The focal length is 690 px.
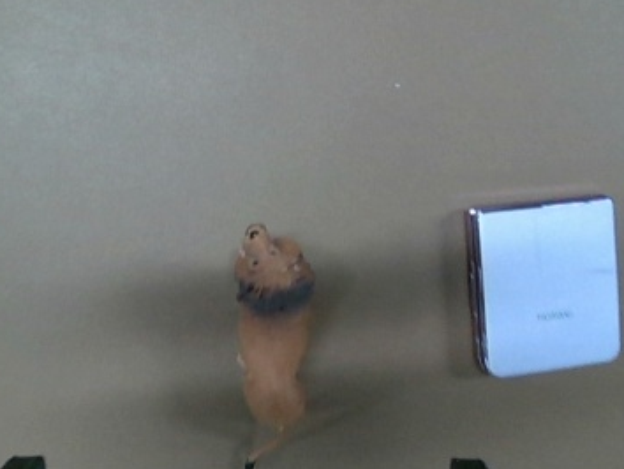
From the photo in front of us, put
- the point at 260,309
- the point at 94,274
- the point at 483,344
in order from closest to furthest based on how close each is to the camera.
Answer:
1. the point at 260,309
2. the point at 94,274
3. the point at 483,344

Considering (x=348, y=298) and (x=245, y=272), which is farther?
(x=348, y=298)

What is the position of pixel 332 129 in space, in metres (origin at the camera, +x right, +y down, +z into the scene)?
(0.010, -0.052, 0.339)

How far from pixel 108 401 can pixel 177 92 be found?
0.509ft

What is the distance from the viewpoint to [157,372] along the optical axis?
33.9 centimetres

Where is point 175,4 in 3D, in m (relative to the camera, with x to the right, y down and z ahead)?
(-0.065, -0.110, 0.321)

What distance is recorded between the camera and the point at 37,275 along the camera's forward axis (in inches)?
12.81

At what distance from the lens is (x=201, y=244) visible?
33.5cm

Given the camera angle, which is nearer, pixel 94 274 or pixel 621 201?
pixel 94 274

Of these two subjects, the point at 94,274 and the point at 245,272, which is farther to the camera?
the point at 94,274

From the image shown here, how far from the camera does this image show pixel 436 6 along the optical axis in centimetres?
33.9

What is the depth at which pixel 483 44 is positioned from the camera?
1.130 feet

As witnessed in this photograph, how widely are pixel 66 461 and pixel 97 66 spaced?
0.194 m

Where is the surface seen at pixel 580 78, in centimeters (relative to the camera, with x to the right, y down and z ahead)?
(13.9, -8.1, 35.4)

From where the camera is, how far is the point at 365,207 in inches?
13.58

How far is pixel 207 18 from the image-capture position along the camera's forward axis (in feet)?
1.064

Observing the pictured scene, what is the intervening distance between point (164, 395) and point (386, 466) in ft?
0.398

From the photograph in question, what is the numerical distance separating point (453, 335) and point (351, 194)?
0.300 feet

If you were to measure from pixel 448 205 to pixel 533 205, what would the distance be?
4.3cm

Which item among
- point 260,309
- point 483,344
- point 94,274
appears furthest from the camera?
point 483,344

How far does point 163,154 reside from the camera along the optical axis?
328 millimetres

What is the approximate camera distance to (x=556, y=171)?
35.7 centimetres
